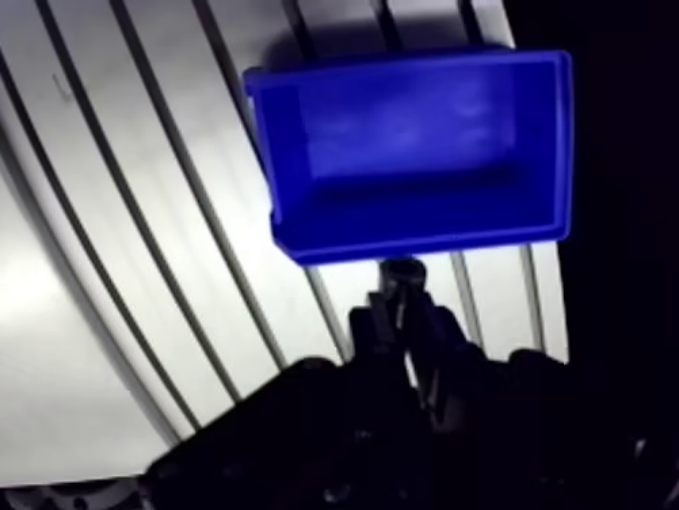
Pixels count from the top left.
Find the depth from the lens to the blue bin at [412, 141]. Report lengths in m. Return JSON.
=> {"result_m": 0.322}
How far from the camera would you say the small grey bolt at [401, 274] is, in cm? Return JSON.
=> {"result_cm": 17.1}
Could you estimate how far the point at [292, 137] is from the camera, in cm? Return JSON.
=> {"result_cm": 30.4}
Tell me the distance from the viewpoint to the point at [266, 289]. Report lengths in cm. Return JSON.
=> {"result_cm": 36.9}
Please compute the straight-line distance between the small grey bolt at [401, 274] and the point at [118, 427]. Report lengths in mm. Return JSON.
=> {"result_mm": 366}
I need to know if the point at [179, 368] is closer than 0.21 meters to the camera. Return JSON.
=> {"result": false}
